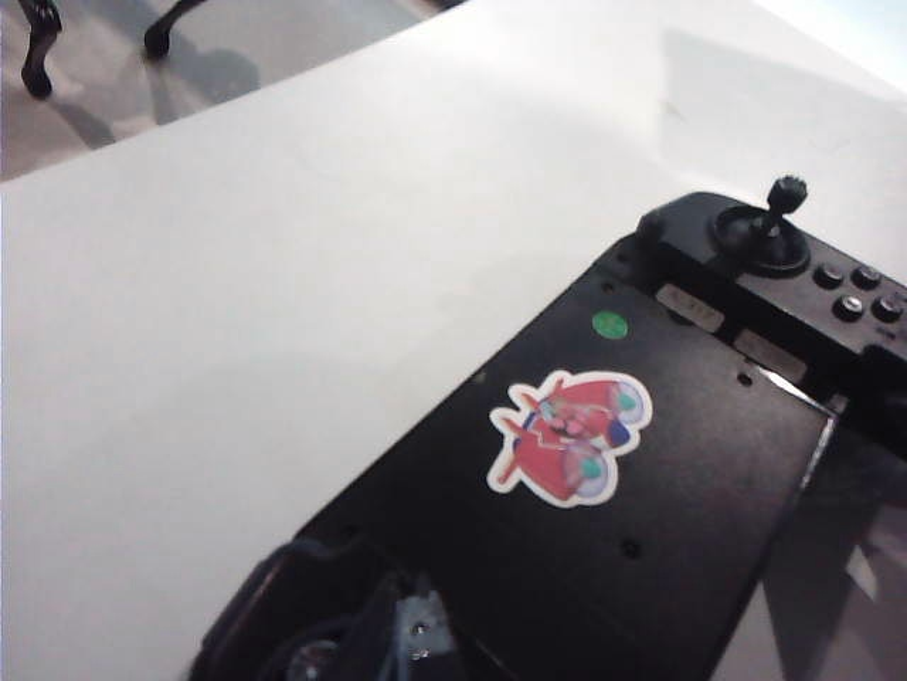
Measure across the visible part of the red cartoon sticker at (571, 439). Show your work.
Real size ≈ 3.5 cm
Endpoints: (504, 436), (638, 442)
Apparent size = √((638 − 504)² + (442 − 436)²) = 134 px
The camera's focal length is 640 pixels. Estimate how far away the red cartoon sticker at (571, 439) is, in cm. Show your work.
Distance from the camera = focal length × real size ÷ apparent size = 640 × 3.5 ÷ 134 = 16.7 cm
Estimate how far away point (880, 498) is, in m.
0.203
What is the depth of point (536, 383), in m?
0.169
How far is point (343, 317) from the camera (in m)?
0.199
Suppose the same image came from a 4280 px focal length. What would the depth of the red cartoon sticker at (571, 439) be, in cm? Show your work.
Distance from the camera = focal length × real size ÷ apparent size = 4280 × 3.5 ÷ 134 = 111.8 cm
